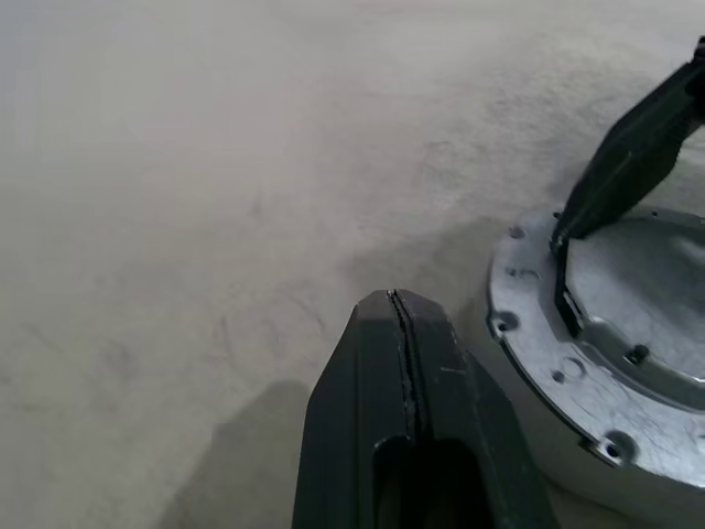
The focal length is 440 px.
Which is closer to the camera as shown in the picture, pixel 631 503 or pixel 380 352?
pixel 380 352

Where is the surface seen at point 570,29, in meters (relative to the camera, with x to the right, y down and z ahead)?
(0.168, -0.184, 0.329)

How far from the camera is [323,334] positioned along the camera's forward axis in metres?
0.13

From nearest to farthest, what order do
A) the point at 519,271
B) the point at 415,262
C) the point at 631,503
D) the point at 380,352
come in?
1. the point at 380,352
2. the point at 631,503
3. the point at 519,271
4. the point at 415,262

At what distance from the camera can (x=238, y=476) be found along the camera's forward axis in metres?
0.10

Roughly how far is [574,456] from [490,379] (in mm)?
42

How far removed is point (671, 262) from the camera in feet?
0.39

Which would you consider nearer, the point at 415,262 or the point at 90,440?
the point at 90,440

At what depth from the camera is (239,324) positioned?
13.2 cm

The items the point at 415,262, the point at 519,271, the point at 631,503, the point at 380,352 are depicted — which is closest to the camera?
the point at 380,352

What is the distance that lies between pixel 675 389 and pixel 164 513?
0.377 feet

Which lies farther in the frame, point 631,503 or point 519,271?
point 519,271

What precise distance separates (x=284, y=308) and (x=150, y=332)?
4.1 cm

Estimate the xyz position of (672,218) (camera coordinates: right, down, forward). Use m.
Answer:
(0.098, -0.015, 0.131)

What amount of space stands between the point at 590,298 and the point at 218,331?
0.10 meters

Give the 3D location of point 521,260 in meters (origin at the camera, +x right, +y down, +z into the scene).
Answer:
(0.047, -0.002, 0.119)

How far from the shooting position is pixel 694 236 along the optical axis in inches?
4.91

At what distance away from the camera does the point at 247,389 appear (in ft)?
0.38

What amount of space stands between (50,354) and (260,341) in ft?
0.20

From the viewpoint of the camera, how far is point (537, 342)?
0.336 ft

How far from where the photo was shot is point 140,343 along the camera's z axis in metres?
0.13

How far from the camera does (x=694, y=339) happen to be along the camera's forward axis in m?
0.10

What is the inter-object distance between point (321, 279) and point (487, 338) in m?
0.06
